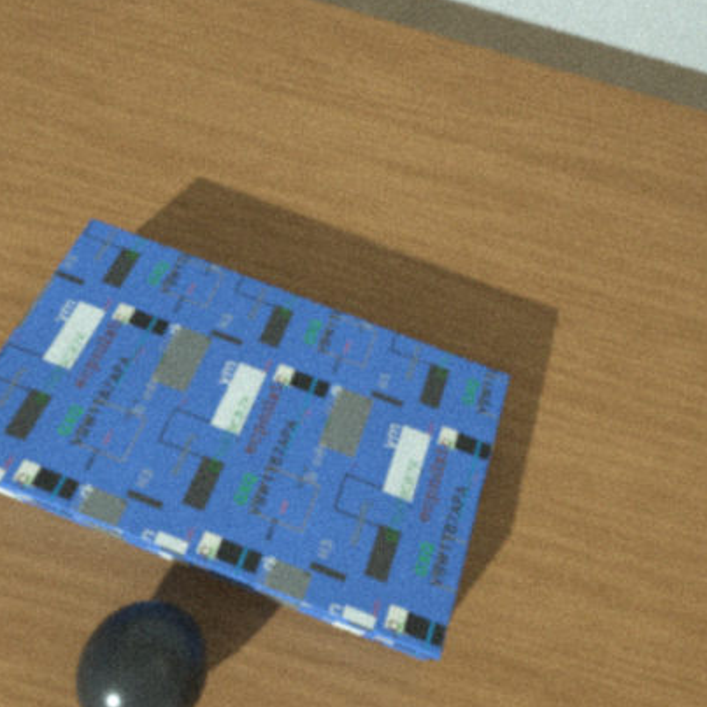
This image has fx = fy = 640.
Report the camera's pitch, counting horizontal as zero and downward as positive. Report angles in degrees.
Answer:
64
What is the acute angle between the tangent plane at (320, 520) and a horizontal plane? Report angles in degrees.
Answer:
0
